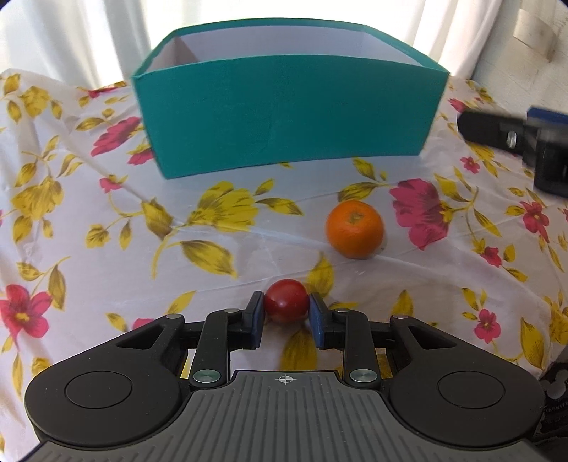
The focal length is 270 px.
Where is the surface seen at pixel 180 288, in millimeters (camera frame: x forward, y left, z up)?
(174, 73, -38)

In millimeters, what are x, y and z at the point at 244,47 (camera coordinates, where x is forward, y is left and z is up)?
(308, 56, 266)

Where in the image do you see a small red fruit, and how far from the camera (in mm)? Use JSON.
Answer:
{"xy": [286, 300], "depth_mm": 137}

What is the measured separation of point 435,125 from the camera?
316 mm

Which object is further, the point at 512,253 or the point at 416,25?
the point at 416,25

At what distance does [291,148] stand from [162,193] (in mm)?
126

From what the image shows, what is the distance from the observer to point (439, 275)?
184 millimetres

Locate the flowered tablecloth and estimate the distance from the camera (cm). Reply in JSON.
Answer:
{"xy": [107, 227], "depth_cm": 19.9}

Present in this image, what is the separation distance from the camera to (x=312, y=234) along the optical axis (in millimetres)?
203

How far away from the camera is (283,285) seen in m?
0.143

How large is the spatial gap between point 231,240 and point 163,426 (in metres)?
0.160

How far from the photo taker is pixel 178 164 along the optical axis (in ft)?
0.729

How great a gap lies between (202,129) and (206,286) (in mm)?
125

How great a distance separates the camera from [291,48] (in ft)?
1.050

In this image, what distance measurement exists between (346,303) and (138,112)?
1.198ft

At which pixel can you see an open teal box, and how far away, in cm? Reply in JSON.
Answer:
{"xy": [288, 114], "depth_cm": 20.3}

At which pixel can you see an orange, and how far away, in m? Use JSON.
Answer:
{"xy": [355, 229], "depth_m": 0.170}

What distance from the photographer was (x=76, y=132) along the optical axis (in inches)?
10.65

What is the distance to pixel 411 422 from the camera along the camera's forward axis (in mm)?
43

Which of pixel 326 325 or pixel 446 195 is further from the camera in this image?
pixel 446 195
